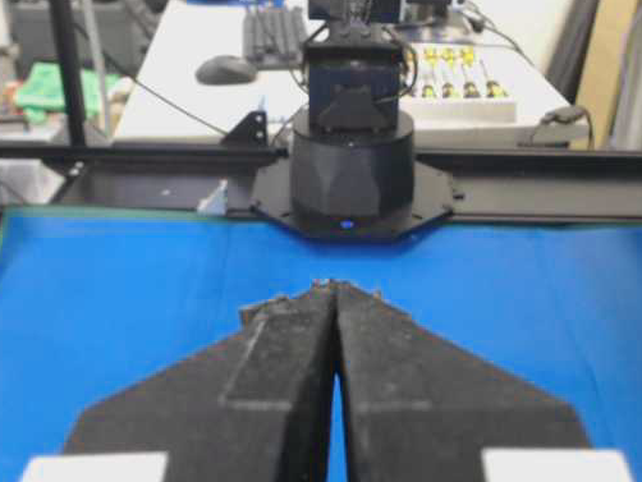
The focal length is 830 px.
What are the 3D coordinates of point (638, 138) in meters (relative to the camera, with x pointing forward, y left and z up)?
(2.802, -1.078, 0.347)

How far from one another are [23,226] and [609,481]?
31.66 inches

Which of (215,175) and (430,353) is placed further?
(215,175)

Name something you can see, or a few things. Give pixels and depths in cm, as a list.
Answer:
- white desk (186, 93): 129.1 cm
- mouse (225, 69): 133.7 cm
- keyboard (276, 38): 149.4 cm

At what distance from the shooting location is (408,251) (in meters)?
0.78

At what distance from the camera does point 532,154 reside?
0.94 m

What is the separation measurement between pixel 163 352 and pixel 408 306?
0.674 ft

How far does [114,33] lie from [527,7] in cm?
128.8

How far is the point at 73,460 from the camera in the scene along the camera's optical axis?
73mm

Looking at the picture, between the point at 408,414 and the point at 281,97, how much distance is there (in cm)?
122.0

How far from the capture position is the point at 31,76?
302.7cm

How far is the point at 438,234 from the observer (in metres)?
0.81

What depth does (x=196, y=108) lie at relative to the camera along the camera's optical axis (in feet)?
4.05

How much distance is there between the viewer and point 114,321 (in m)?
0.67

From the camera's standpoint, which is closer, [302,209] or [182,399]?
[182,399]

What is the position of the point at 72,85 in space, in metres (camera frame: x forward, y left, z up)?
(0.928, 0.273, 0.171)

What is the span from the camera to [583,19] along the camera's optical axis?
9.099 feet

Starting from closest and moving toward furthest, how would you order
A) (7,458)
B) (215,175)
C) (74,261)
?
(7,458) → (74,261) → (215,175)
